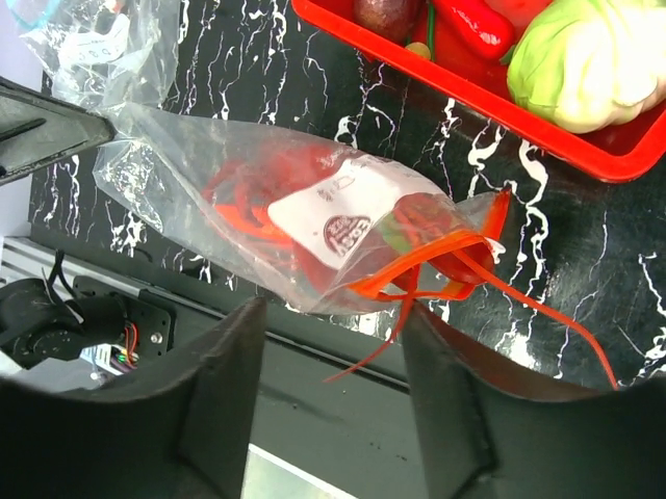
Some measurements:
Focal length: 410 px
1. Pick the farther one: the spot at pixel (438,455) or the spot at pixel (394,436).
the spot at pixel (394,436)
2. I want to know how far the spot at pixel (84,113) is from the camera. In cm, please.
~25.1 cm
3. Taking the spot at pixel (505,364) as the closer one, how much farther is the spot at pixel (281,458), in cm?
~34.8 cm
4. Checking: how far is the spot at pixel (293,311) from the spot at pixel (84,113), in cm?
~25.9 cm
